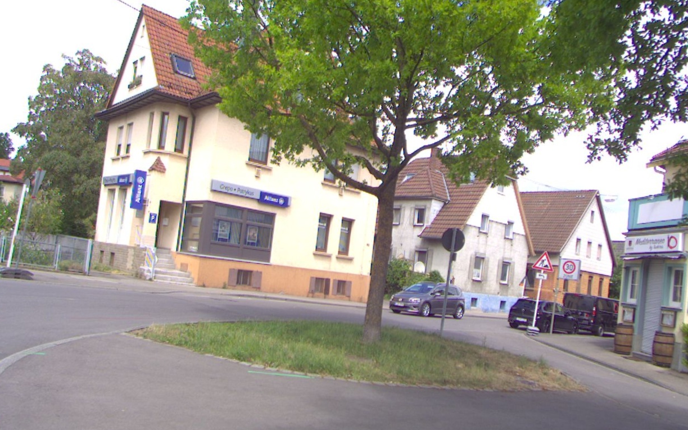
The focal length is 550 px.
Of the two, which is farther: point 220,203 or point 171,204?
point 171,204

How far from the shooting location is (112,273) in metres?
24.3

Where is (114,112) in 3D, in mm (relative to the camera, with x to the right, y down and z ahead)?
(-10925, -4695, 27098)

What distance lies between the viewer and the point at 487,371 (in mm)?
10593

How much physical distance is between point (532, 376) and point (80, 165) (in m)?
42.4

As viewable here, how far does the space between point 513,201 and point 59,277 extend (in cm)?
2850

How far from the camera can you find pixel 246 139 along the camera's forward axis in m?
24.0

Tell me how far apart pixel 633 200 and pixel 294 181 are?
14.0m

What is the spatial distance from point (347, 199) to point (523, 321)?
10010 mm

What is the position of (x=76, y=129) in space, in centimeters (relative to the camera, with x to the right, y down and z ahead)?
(-2167, -666, 4596)

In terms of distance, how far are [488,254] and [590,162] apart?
1149 inches

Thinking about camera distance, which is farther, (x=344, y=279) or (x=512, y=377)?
(x=344, y=279)

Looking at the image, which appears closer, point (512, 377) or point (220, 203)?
point (512, 377)

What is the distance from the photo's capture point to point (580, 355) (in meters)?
16.9

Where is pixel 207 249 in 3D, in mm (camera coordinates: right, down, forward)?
(-5615, 1380, 22867)

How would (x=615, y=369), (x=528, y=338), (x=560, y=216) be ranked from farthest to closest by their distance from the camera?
1. (x=560, y=216)
2. (x=528, y=338)
3. (x=615, y=369)

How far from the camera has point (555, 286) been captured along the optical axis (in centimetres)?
4157

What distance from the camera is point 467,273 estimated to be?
3414cm

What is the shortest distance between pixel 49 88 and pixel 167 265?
30773 mm

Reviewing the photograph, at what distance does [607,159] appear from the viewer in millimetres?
7173

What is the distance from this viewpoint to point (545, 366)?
12.0 m

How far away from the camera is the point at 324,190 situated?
2679 cm

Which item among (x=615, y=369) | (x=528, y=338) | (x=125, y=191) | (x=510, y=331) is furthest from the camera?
(x=125, y=191)
